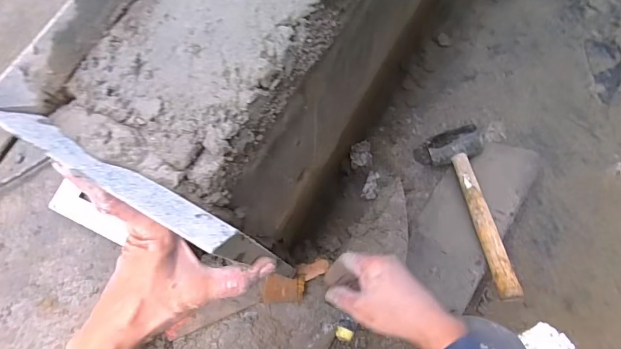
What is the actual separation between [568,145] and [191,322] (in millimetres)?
836

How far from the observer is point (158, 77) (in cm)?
26.2

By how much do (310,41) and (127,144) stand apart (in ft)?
0.47

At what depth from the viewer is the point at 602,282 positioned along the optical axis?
72.5 cm

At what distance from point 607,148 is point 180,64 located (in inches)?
34.95

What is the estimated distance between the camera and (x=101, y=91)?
263mm

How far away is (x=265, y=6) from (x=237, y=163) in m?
0.11

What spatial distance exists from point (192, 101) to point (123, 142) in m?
0.05

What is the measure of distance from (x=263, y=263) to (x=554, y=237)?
669 mm

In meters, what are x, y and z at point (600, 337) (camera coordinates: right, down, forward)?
(0.530, 0.298, 0.697)

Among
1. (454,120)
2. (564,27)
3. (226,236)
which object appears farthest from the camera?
(564,27)

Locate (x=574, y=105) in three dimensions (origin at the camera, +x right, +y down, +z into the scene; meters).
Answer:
(0.573, -0.149, 0.829)

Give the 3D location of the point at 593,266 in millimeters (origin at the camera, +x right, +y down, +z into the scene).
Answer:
(541, 177, 732)

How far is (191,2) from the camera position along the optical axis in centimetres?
27.8

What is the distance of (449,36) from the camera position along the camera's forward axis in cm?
87.4

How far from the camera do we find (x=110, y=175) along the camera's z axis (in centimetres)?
23.3

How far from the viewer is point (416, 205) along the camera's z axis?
766mm

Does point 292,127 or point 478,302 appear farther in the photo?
point 478,302

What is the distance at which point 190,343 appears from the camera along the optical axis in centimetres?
71.7

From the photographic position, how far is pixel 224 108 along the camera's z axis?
0.25m

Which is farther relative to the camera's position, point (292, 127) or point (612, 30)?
point (612, 30)

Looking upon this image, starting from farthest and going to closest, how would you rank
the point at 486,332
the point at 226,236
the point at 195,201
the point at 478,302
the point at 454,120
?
the point at 454,120 > the point at 478,302 > the point at 486,332 > the point at 195,201 > the point at 226,236

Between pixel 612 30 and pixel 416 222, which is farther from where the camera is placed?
pixel 612 30
